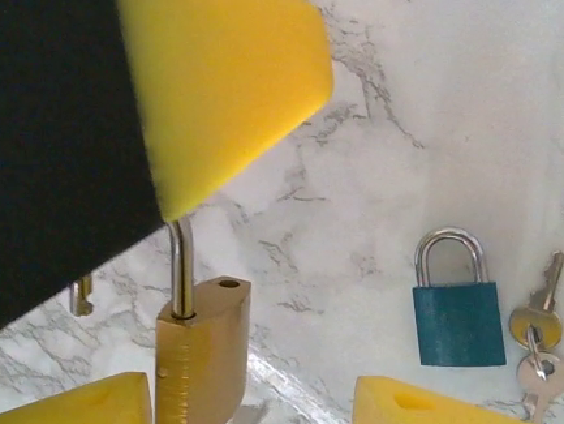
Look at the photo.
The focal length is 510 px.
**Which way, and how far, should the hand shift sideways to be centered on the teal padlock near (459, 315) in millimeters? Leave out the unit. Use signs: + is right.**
62

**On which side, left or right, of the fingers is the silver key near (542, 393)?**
right

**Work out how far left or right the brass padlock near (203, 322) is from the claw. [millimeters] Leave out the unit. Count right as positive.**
-8

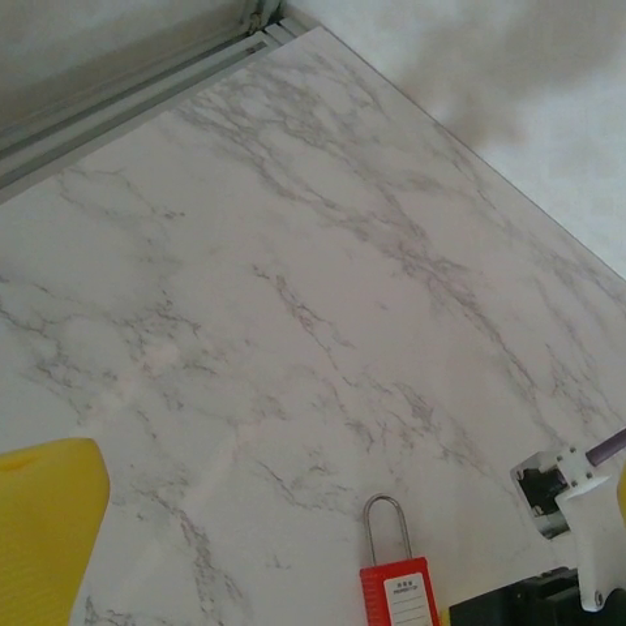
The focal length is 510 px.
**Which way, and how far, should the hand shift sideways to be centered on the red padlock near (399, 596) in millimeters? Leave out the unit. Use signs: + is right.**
21

